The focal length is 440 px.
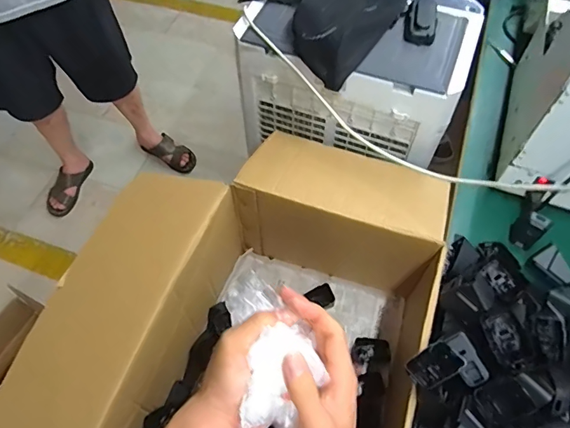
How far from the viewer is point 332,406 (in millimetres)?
362

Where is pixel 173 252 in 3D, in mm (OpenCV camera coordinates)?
(-177, 60, 700)

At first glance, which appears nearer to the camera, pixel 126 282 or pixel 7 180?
pixel 126 282

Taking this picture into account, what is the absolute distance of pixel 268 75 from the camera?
0.903m

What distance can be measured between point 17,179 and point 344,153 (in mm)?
1587

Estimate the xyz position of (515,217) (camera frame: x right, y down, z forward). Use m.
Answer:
(0.410, 0.007, 0.798)

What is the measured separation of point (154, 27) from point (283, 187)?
2.110 m

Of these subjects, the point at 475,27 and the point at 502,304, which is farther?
the point at 475,27

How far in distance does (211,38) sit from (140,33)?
1.363 ft

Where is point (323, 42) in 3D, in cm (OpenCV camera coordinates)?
(6.8, -30.6, 79.3)

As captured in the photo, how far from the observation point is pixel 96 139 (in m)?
1.943

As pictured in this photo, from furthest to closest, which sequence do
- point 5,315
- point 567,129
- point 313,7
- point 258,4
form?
point 5,315 > point 258,4 > point 313,7 > point 567,129

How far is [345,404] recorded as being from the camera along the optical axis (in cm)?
36.9

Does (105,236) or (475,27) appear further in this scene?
(475,27)

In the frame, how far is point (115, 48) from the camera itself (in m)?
1.339

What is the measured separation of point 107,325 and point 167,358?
147 millimetres

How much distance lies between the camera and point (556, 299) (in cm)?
64.1

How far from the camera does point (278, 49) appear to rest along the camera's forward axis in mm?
852

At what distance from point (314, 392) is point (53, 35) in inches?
48.88

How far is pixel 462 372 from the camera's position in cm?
59.8

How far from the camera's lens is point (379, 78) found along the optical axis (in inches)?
31.59

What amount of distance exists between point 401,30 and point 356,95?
15.3 cm

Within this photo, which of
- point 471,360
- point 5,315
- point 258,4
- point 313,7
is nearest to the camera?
point 471,360
